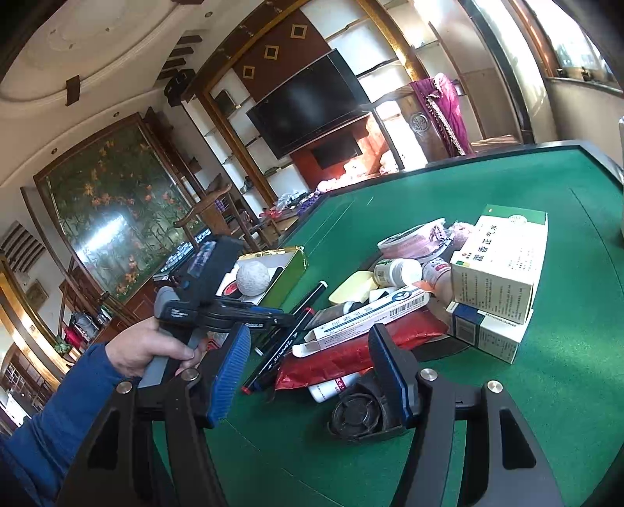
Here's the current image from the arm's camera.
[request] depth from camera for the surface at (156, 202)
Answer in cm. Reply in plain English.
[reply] I'd say 275 cm.
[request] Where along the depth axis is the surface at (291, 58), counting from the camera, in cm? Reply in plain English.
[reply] 170 cm from the camera.
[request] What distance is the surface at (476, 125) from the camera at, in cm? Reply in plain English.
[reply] That's 131 cm.
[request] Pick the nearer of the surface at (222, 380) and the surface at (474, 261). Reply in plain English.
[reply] It looks like the surface at (222, 380) is nearer.
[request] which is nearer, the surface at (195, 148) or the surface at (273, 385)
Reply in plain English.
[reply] It's the surface at (273, 385).
